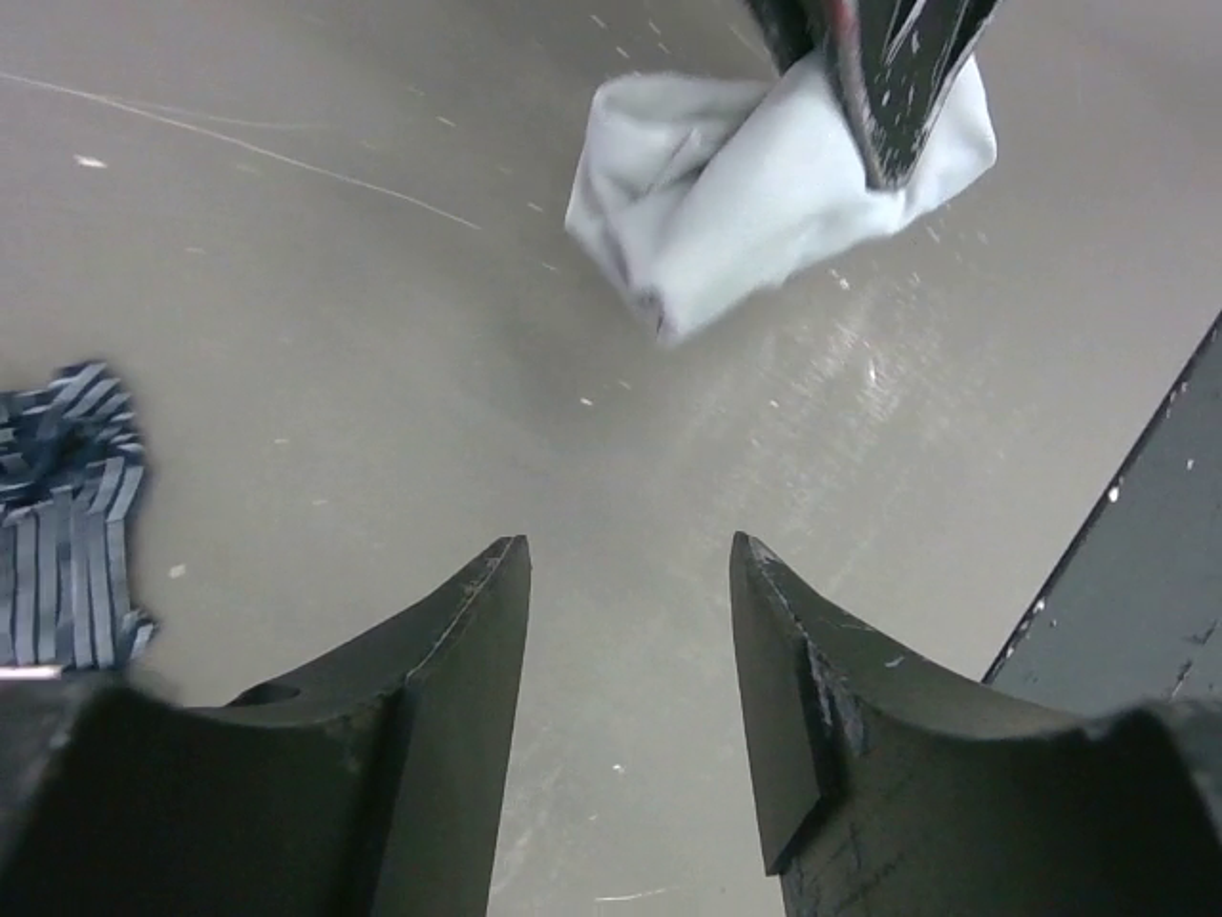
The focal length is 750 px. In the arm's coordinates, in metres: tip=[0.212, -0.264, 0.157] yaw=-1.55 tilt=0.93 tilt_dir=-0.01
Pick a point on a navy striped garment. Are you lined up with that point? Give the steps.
Navy striped garment: at (69, 438)
Where the gripper would land, going straight down: (618, 531)
Gap right in the picture ≈ -0.196 m
Gap up in the picture ≈ 0.034 m
Picture right, in the arm's axes = (cos(yaw), sin(yaw)) = (cos(-1.55), sin(-1.55)) = (0.021, -1.000)
Picture up, in the arm's axes = (-sin(yaw), cos(yaw)) = (1.000, 0.021)
Move = gap right * picture right + gap up * picture up = -0.196 * (0.021, -1.000) + 0.034 * (1.000, 0.021) = (0.030, 0.197) m
New position = tip + move = (0.212, -0.264) + (0.030, 0.197) = (0.242, -0.067) m
Length of the move = sqrt(0.030^2 + 0.197^2) = 0.199 m
Lined up (within 0.02 m)? 0.199 >= 0.02, so no
